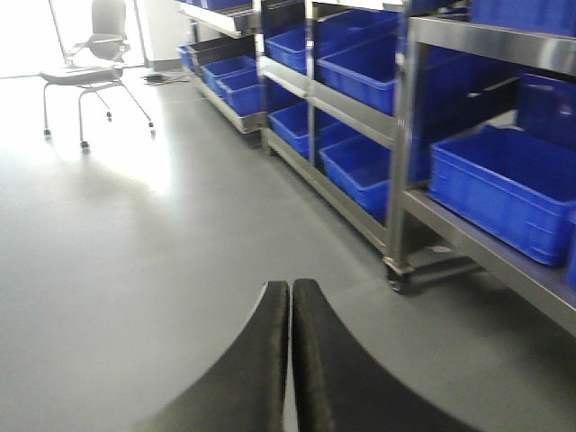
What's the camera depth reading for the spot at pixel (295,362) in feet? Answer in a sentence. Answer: The spot at pixel (295,362) has a depth from the camera of 0.3 feet.
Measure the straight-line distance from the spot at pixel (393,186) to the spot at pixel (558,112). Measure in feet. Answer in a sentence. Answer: The distance of the spot at pixel (393,186) from the spot at pixel (558,112) is about 1.6 feet.
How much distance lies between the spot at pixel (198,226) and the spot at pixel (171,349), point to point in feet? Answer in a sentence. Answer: The distance from the spot at pixel (198,226) to the spot at pixel (171,349) is 2.4 feet.
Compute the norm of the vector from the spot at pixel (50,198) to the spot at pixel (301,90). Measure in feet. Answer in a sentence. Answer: The spot at pixel (50,198) and the spot at pixel (301,90) sit about 4.5 feet from each other.
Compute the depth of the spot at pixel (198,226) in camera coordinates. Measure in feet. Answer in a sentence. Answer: The image puts the spot at pixel (198,226) at a depth of 6.5 feet.
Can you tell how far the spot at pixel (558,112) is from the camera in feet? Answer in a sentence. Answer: From where the picture was taken, the spot at pixel (558,112) is about 4.1 feet away.
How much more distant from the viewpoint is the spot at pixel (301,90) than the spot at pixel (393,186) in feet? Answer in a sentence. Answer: The offset in depth of the spot at pixel (301,90) relative to the spot at pixel (393,186) is 2.0 feet.
